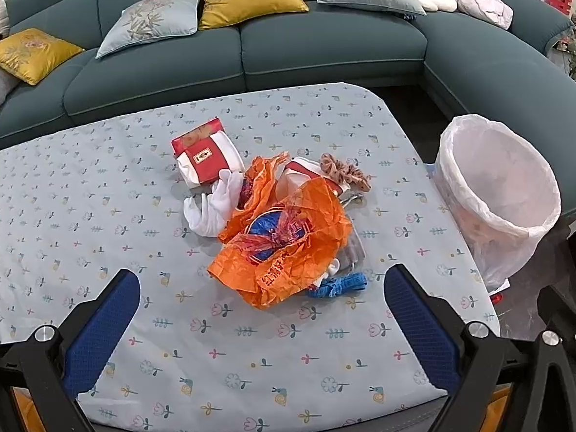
the orange plastic bag at [270, 265] real-world length (m) ... 0.14
gripper opening for the orange plastic bag at [270, 265] (m) ... 0.09
distant one of the brown scrunchie at [340, 171], the white bag at [497, 186] ... white bag
